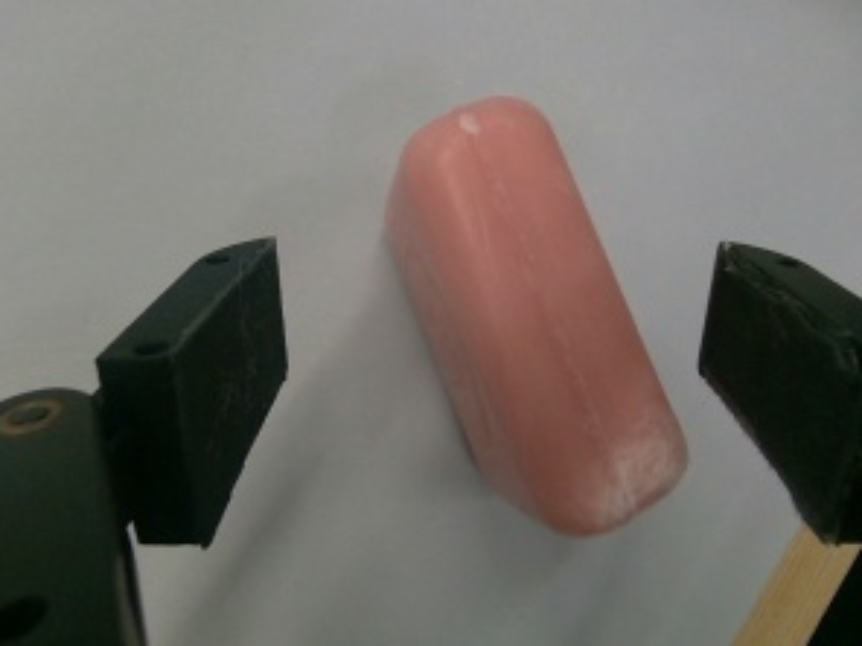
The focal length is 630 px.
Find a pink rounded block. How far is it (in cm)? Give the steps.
Location: (560, 400)
Edge pixels: (439, 120), (611, 524)
Span in the image = √((611 − 439)² + (524 − 120)²) = 439 px
Physical span ≈ 7.5 cm
Distance = focal length × physical span / span in the image = 630 × 7.5 / 439 = 10.8 cm
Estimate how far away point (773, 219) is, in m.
0.182
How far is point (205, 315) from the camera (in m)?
0.079
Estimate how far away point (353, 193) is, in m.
0.160
